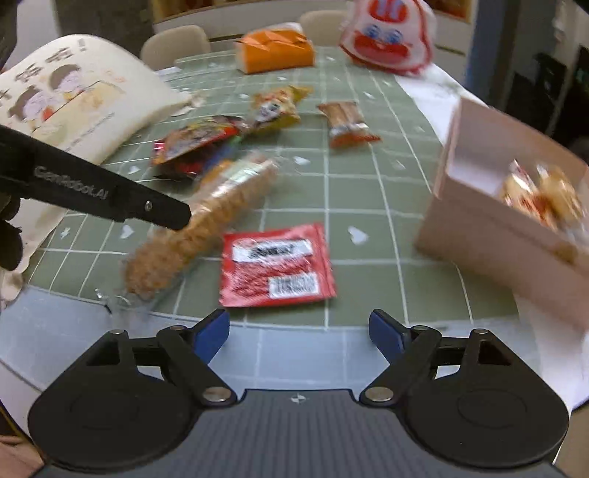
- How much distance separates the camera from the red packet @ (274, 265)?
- 181 millimetres
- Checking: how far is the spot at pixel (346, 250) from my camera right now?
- 195 millimetres
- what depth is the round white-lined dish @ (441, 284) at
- Not visible
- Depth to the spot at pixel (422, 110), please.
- 357 millimetres
